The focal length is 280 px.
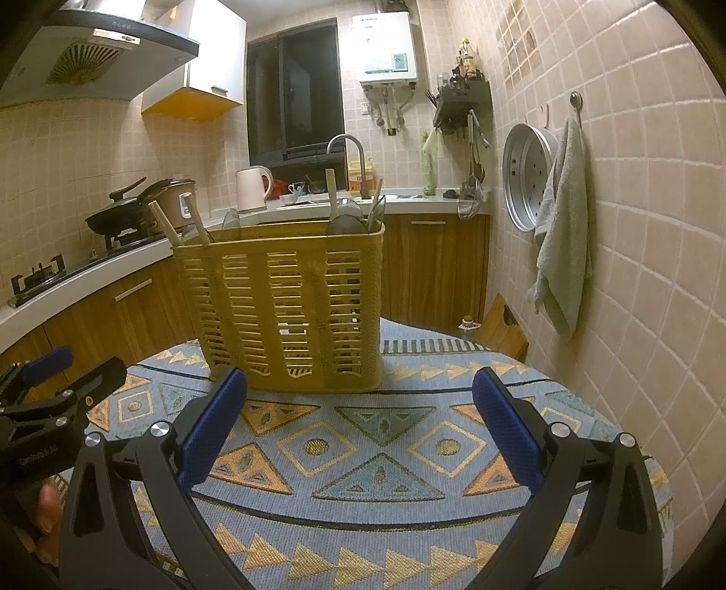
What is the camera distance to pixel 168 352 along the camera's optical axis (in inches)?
11.71

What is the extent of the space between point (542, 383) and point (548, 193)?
1.150 ft

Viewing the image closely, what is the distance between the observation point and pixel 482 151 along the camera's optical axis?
2.959 ft

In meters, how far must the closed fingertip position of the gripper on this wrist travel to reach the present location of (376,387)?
0.135

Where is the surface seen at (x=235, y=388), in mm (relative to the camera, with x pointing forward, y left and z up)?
(93, 48, -35)

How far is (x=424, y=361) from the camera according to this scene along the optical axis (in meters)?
0.288

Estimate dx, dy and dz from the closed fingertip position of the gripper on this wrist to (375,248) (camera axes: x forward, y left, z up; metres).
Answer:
(0.070, -0.008, 0.070)

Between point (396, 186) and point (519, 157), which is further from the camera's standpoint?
point (396, 186)

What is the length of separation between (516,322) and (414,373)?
66.8 centimetres

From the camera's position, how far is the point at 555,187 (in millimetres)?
382

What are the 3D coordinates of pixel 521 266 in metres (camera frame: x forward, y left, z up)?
(0.739, -0.479, 0.089)

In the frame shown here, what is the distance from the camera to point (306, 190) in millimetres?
1723

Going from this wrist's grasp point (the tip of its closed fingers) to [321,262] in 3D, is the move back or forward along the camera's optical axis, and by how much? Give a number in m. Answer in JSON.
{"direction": "forward", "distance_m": 0.071}

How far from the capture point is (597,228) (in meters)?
0.345

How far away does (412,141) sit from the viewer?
1473mm

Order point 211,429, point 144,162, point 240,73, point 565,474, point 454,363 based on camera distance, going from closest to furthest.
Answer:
point 565,474, point 211,429, point 454,363, point 144,162, point 240,73

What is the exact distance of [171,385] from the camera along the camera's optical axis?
9.62 inches

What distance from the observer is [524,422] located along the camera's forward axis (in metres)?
0.066

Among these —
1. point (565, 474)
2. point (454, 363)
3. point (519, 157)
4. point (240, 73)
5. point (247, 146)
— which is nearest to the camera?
point (565, 474)

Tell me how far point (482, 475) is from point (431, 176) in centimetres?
158.4

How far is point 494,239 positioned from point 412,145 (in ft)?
2.796

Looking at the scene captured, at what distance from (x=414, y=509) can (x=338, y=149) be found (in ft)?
5.860

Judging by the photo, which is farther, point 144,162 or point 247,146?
point 247,146

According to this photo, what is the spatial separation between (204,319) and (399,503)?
0.727ft

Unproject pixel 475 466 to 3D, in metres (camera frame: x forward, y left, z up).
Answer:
(0.164, -0.083, -0.125)

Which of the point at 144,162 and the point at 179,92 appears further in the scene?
the point at 144,162

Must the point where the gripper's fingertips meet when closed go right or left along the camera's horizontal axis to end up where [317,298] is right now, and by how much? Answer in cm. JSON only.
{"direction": "left", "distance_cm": 3.5}
